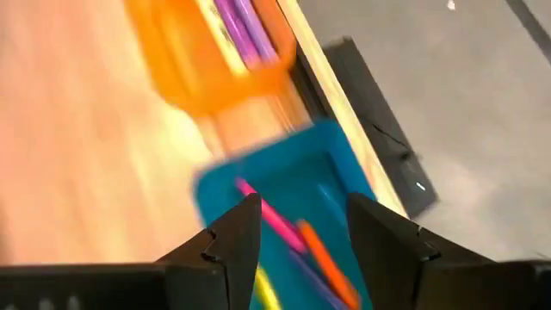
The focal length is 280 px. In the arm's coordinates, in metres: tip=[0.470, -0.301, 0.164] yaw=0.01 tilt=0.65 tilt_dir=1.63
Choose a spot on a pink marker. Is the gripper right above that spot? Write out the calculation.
Pink marker: at (280, 224)
Going straight down, the gripper lands at: (297, 224)
Gap right in the picture ≈ -0.016 m
Gap up in the picture ≈ -0.001 m
Picture right, in the arm's axes = (cos(yaw), sin(yaw)) = (cos(0.01), sin(0.01)) = (1.000, 0.010)
Picture up, in the arm's axes = (-sin(yaw), cos(yaw)) = (-0.010, 1.000)
Move = gap right · picture right + gap up · picture up = -0.016 · (1.000, 0.010) + (-0.001) · (-0.010, 1.000) = (-0.016, -0.001) m
Target = tip + move = (0.470, -0.301) + (-0.016, -0.001) = (0.454, -0.302) m
Length of the move = √((-0.016)² + (-0.001)²) = 0.016 m
Lined up (within 0.02 m)? 0.016 < 0.02, so yes
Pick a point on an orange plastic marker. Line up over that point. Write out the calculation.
Orange plastic marker: at (343, 288)
Going straight down, the gripper lands at: (297, 224)
Gap right in the picture ≈ 0.038 m
Gap up in the picture ≈ -0.054 m
Picture right, in the arm's axes = (cos(yaw), sin(yaw)) = (cos(0.01), sin(0.01)) = (1.000, 0.010)
Picture up, in the arm's axes = (-sin(yaw), cos(yaw)) = (-0.010, 1.000)
Move = gap right · picture right + gap up · picture up = 0.038 · (1.000, 0.010) + (-0.054) · (-0.010, 1.000) = (0.039, -0.054) m
Target = tip + move = (0.470, -0.301) + (0.039, -0.054) = (0.509, -0.355) m
Length of the move = √(0.039² + (-0.054)²) = 0.067 m
Lined up before the move (within 0.02 m)? 0.067 ≥ 0.02, so no
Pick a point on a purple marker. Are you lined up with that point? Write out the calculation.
Purple marker: at (238, 33)
Going straight down, the gripper lands at: (297, 224)
Gap right in the picture ≈ -0.060 m
Gap up in the picture ≈ 0.193 m
Picture right, in the arm's axes = (cos(yaw), sin(yaw)) = (cos(0.01), sin(0.01)) = (1.000, 0.010)
Picture up, in the arm's axes = (-sin(yaw), cos(yaw)) = (-0.010, 1.000)
Move = gap right · picture right + gap up · picture up = -0.060 · (1.000, 0.010) + 0.193 · (-0.010, 1.000) = (-0.062, 0.192) m
Target = tip + move = (0.470, -0.301) + (-0.062, 0.192) = (0.408, -0.109) m
Length of the move = √((-0.062)² + 0.192²) = 0.202 m
Lined up (within 0.02 m)? 0.202 ≥ 0.02, so no
